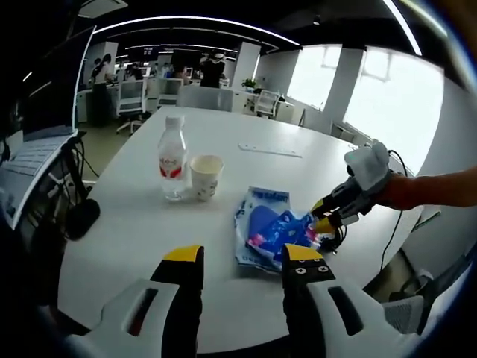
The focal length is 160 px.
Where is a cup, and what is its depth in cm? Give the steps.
Pixel: (206, 167)
Endpoints: (206, 155), (206, 201)
Apparent size = 201 - 155 = 46 px
True size: about 9.6 cm
Distance from the camera = focal length * true size / apparent size = 160 * 9.6 / 46 = 33.4 cm
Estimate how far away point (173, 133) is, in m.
0.23
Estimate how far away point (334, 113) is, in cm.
263.3
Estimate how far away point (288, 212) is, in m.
0.32
